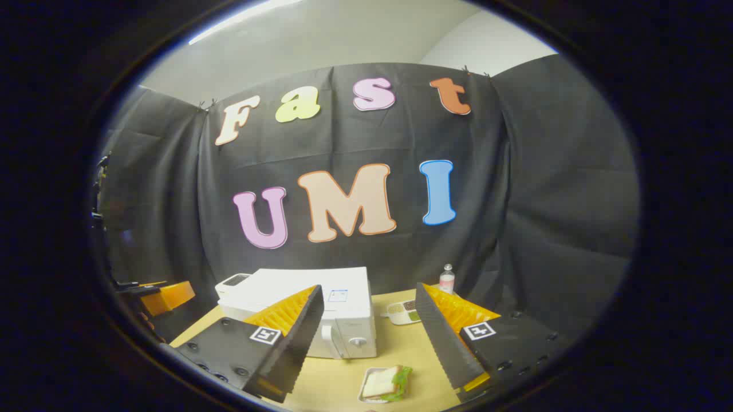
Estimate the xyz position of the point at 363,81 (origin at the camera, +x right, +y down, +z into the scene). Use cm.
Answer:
(-1.7, -71.5, 68.6)

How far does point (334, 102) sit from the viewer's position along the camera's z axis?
0.691 m

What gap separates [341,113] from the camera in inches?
27.51

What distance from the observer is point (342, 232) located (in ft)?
2.454

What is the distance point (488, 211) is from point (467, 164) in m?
0.278

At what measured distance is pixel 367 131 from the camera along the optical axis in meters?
0.709

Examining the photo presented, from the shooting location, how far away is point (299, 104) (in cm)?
67.8

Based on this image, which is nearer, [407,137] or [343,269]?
[343,269]

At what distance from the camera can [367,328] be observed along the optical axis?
0.340 meters

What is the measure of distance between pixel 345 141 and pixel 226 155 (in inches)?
24.24

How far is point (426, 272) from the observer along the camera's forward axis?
30.99 inches

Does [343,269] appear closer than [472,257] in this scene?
Yes

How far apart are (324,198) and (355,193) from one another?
12.4 cm

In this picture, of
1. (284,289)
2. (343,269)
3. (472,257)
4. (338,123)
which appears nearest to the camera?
(284,289)

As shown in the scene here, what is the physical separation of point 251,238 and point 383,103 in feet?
3.093

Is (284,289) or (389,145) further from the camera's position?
(389,145)

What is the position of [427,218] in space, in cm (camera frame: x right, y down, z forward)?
(25.6, 3.7, 75.8)

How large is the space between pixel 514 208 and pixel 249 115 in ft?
4.633

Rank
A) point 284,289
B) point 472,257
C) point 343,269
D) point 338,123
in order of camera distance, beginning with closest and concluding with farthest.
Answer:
point 284,289
point 343,269
point 338,123
point 472,257

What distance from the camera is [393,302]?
70.2 centimetres

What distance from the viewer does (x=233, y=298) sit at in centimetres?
37.4

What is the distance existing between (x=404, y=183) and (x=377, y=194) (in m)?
0.125

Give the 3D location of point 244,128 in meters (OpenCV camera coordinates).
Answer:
(-0.612, -0.464, 0.672)
